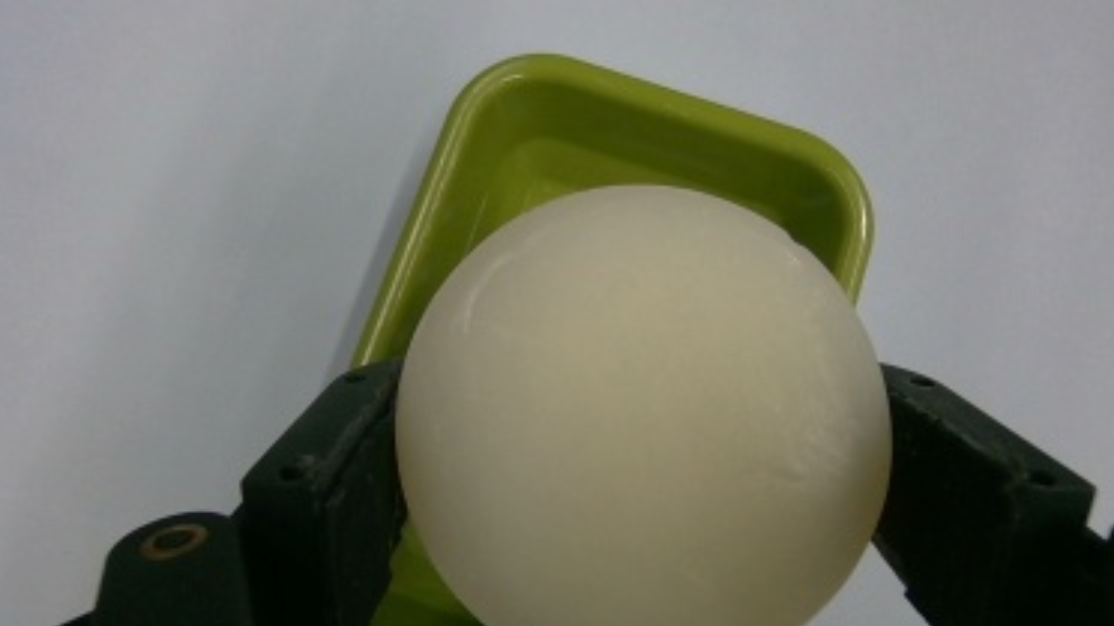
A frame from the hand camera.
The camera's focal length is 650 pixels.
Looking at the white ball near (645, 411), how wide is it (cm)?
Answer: Roughly 6.1 cm
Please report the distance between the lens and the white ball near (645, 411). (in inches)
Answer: Roughly 3.0 in
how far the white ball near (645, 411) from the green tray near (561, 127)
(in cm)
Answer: Roughly 9.6 cm
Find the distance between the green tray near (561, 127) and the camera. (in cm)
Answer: Roughly 15.0 cm
